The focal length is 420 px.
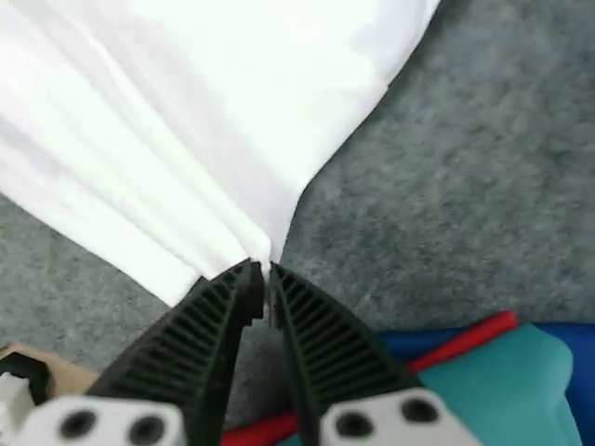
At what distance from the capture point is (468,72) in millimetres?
139

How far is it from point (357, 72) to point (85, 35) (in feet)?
0.276

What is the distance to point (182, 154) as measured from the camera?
14.2 centimetres

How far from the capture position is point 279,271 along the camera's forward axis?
0.412 ft

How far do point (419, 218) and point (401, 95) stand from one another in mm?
46

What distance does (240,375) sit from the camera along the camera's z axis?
18.0 centimetres

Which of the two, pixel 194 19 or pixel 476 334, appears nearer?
pixel 194 19

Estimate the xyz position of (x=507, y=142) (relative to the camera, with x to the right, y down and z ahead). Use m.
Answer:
(0.075, -0.026, 0.148)

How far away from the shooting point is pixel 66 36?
0.422ft

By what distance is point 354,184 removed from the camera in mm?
152

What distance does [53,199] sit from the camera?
0.146 m

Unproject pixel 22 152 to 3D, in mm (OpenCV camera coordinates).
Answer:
(-89, -21, 139)

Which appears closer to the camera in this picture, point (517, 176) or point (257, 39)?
point (257, 39)

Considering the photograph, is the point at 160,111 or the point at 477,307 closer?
the point at 160,111

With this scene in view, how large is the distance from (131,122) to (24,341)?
0.102 m

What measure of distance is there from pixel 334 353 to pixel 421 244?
8.1 centimetres

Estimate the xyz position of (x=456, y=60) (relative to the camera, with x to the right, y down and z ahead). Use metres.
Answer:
(0.053, -0.051, 0.138)

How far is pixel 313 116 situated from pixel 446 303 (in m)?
0.094

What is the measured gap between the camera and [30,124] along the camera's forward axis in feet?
0.444

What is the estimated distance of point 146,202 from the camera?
0.146 metres
